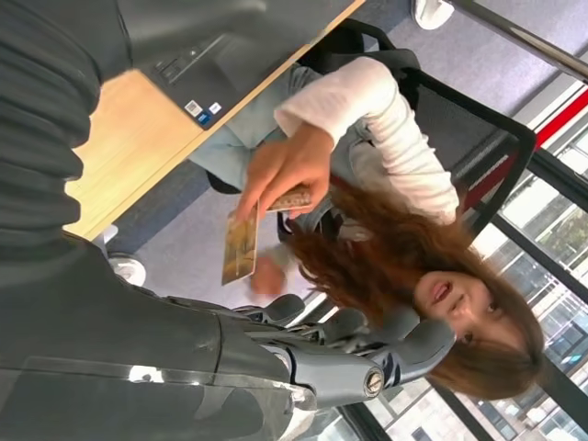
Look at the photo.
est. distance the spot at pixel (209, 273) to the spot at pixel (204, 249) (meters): 0.22
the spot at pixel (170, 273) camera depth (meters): 2.11
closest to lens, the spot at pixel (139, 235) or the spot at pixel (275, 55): spot at pixel (275, 55)
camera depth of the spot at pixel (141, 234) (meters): 1.78
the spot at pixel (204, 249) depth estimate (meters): 2.15
